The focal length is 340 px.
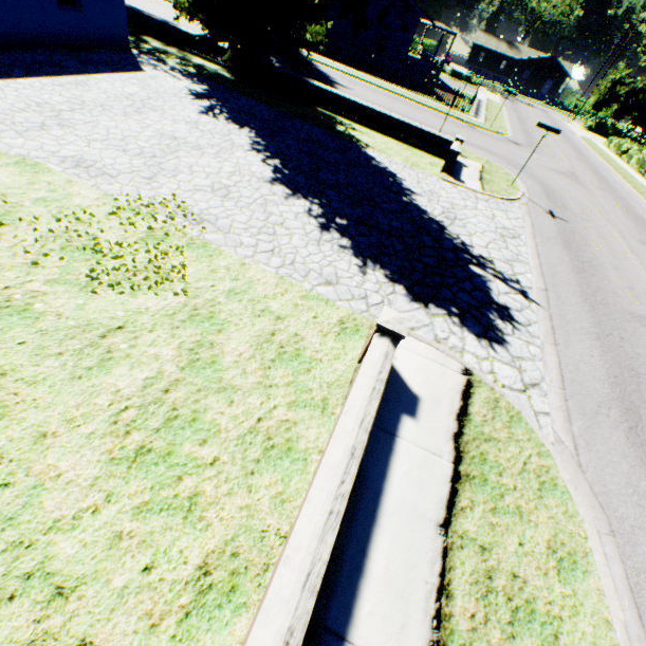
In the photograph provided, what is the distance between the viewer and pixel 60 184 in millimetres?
6743

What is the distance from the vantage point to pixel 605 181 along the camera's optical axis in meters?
23.3

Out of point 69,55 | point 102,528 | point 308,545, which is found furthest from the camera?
point 69,55

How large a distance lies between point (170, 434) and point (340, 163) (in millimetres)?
10743

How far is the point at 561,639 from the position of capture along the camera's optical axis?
3415 mm

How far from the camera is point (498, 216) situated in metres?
12.2

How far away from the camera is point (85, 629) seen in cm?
270

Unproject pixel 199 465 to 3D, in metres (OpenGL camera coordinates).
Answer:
(-1.38, -1.60, -3.78)

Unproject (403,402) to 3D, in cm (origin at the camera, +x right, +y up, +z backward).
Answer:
(120, -118, -503)

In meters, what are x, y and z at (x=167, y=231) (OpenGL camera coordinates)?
(-3.02, 1.78, -6.60)

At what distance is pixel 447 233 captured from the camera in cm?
999

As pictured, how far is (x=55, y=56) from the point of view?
1174 centimetres

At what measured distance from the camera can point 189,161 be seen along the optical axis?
891 cm

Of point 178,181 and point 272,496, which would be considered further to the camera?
point 178,181

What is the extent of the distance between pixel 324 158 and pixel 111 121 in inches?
249

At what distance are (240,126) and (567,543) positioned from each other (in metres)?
13.5

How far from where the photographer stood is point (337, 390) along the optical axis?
196 inches

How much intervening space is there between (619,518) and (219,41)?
20.0 metres

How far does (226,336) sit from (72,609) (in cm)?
326

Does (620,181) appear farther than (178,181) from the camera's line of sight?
Yes

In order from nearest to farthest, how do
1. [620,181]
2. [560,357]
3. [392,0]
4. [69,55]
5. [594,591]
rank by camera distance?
1. [594,591]
2. [560,357]
3. [69,55]
4. [620,181]
5. [392,0]

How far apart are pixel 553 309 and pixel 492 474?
5.72 metres

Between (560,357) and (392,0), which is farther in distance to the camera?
(392,0)
